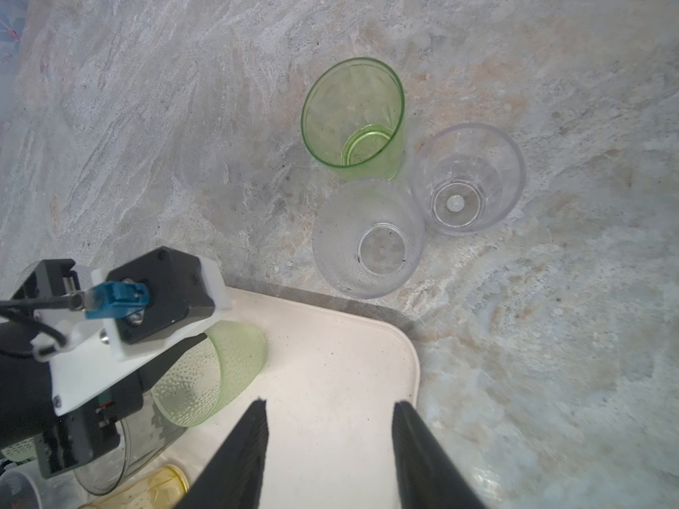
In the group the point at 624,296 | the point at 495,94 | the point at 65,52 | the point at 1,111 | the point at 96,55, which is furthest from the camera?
the point at 1,111

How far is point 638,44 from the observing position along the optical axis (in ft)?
0.709

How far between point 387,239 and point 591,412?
18.5 centimetres

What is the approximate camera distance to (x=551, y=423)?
0.211 metres

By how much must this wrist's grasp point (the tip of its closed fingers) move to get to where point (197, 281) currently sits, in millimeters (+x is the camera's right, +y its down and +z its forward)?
(-63, -39, 38)

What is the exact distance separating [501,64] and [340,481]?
36.3 cm

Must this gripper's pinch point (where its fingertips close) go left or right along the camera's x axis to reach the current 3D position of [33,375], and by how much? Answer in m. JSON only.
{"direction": "left", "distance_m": 0.140}

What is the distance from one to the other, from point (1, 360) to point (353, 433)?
0.231m

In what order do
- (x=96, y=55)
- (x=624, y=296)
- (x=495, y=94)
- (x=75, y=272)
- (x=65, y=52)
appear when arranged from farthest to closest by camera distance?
(x=65, y=52) → (x=96, y=55) → (x=495, y=94) → (x=624, y=296) → (x=75, y=272)

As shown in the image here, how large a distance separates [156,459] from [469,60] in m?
0.496

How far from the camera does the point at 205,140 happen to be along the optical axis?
0.338 metres

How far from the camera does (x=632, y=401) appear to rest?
199 millimetres

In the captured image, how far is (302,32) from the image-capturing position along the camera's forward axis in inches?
12.17

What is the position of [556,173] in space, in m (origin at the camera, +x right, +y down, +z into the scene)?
(0.167, -0.059, 0.225)

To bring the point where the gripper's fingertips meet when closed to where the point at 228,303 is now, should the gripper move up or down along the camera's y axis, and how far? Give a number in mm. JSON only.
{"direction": "up", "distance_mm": 26}

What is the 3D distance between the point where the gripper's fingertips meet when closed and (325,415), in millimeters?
187

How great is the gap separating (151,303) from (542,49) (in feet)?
1.055

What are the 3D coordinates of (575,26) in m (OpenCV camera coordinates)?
(0.184, -0.167, 0.229)

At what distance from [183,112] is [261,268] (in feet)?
0.727

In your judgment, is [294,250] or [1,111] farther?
[1,111]

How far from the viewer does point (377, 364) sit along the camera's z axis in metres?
0.249

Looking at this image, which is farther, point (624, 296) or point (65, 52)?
point (65, 52)

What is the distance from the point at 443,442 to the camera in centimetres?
23.1

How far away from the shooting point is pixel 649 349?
19.9cm

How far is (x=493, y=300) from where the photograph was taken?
230mm

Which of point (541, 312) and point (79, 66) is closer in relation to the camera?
point (541, 312)

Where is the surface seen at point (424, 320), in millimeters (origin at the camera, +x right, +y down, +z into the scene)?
(71, 53, 244)
